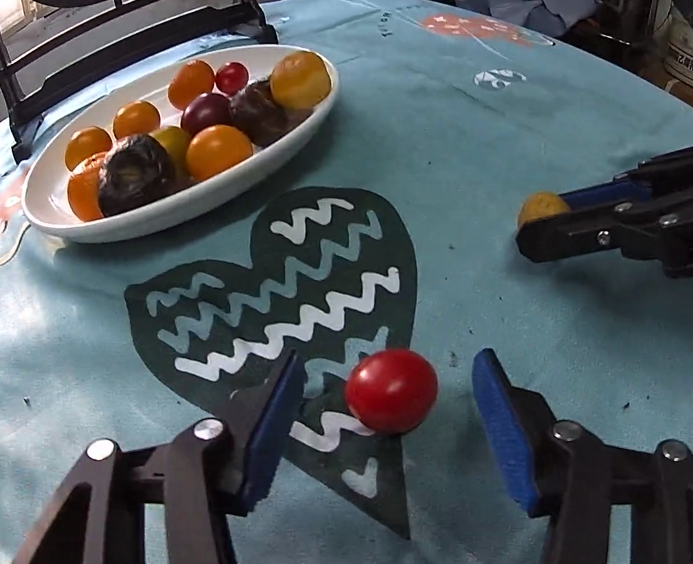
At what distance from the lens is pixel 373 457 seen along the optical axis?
0.124 m

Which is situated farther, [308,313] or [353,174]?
[353,174]

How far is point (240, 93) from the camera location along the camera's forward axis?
211 millimetres

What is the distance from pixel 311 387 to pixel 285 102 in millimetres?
168

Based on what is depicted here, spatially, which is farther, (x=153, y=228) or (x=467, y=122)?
(x=467, y=122)

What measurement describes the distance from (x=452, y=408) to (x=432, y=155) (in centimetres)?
15.7

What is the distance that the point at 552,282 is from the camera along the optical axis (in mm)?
161

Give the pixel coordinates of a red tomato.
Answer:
[390,391]

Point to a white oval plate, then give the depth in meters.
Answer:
[286, 145], 0.187 meters

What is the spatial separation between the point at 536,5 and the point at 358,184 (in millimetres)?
1027

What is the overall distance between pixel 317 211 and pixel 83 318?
14.0 cm

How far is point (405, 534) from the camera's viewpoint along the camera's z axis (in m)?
0.105

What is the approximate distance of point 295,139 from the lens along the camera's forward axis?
19.1 cm

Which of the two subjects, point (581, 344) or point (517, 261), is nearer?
point (581, 344)

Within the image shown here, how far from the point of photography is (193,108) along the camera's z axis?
21.2 cm

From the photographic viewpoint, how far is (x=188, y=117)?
0.212 metres

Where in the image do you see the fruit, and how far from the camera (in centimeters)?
(541, 207), 14.7 centimeters

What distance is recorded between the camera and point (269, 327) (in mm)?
163

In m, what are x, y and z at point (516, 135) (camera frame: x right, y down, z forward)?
(0.117, -0.101, 0.236)

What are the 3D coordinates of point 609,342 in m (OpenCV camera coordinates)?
(0.113, 0.029, 0.138)
